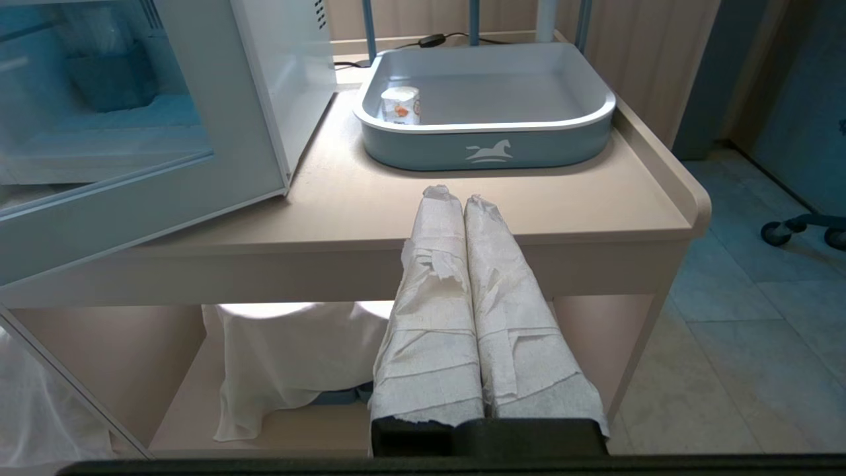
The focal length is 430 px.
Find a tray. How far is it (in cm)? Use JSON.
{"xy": [518, 101], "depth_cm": 70.4}
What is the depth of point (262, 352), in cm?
74.5
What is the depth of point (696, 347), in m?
1.363
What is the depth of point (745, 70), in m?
2.087
